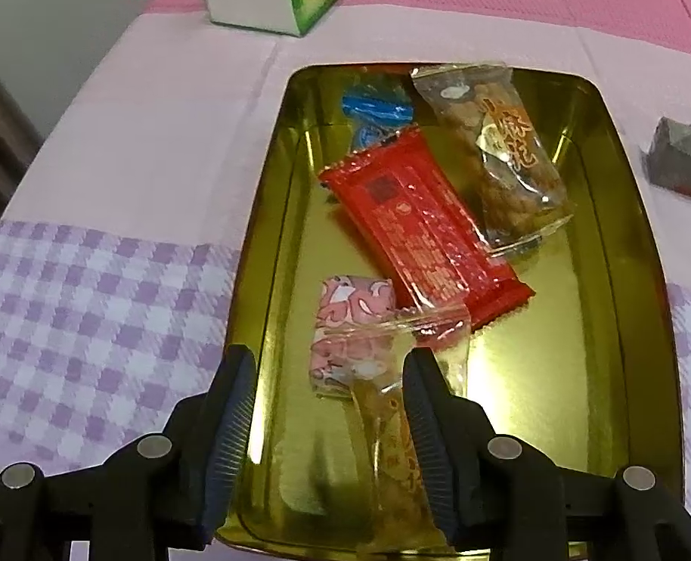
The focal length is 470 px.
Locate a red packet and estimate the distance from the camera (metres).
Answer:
[422, 229], 0.225 metres

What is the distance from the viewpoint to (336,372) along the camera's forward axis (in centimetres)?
19.2

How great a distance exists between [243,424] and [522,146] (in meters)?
0.184

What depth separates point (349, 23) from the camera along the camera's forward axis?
342 millimetres

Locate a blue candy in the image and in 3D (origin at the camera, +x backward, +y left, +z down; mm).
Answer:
(377,108), at (-262, -20, -101)

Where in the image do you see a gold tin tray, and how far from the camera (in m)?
[638, 301], 0.189 m

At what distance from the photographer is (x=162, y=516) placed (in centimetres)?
6.7

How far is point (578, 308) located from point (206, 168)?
0.233 m

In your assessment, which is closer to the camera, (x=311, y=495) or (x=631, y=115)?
(x=311, y=495)

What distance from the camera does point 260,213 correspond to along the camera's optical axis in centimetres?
20.5

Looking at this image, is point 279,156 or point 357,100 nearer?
point 279,156

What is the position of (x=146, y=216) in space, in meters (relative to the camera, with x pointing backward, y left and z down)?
(-0.267, 0.122, -0.038)

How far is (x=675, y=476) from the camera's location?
134 millimetres

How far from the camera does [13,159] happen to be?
2.583ft

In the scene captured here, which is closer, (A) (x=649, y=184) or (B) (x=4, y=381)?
(B) (x=4, y=381)

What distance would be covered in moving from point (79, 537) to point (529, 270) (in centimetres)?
22.4

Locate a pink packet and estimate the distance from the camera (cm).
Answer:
[351, 335], 19.5 cm

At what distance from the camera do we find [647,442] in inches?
6.44

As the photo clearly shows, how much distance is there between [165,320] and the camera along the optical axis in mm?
235

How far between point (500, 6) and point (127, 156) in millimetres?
333

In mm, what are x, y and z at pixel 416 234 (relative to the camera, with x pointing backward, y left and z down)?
(-224, -35, -22)

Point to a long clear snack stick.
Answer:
(396,463)
